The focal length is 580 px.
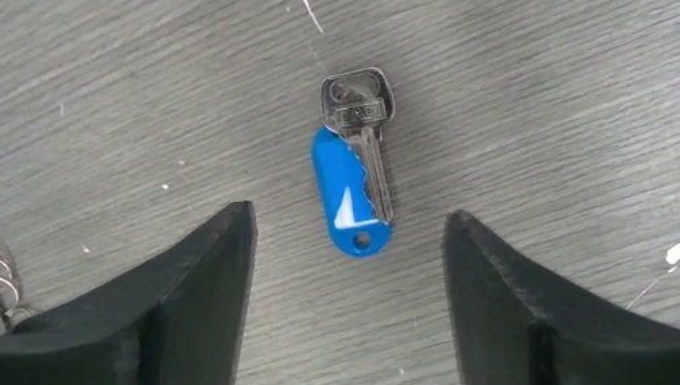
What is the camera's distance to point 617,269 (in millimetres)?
191

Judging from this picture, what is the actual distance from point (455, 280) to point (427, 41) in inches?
3.55

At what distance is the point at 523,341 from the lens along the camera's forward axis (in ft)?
0.271

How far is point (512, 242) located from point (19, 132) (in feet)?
0.633

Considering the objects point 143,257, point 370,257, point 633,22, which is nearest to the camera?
point 633,22

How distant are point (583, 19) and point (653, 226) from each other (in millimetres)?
71

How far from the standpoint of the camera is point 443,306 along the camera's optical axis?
0.207m

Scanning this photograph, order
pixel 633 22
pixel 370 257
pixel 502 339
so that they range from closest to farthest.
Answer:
pixel 502 339 < pixel 633 22 < pixel 370 257

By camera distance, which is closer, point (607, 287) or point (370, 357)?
point (607, 287)

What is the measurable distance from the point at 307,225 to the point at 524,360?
0.137 m

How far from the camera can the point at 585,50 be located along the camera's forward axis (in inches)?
7.08

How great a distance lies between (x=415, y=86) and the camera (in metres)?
0.194

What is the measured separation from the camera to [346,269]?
21.3cm

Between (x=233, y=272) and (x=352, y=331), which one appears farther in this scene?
(x=352, y=331)

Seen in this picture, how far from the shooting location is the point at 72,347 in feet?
0.210

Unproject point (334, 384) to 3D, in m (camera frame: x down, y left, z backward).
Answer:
(0.071, 0.002, -0.223)

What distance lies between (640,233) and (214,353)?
0.468 feet

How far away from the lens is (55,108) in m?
0.227

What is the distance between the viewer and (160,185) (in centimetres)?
22.3

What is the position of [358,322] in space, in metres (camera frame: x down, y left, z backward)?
(0.047, -0.007, -0.216)

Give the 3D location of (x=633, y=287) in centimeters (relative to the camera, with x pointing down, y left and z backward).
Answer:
(3.1, -9.7, -19.1)

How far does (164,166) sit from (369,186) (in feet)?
0.259
